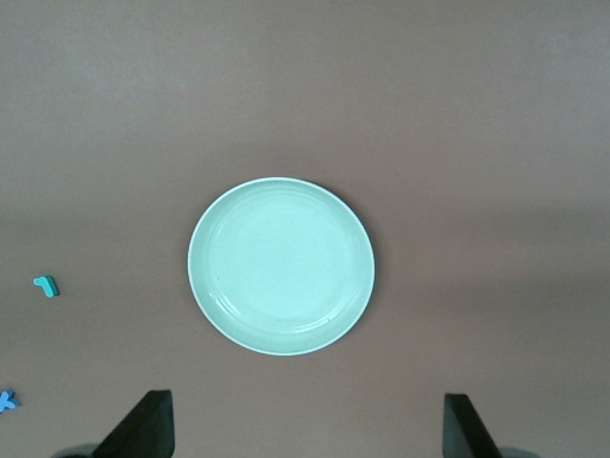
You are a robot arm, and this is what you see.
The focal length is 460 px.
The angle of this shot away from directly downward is 14°.
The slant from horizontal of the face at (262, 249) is 1°.
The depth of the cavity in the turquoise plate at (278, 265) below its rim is 0.7 inches.
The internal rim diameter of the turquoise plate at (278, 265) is 7.4 inches.
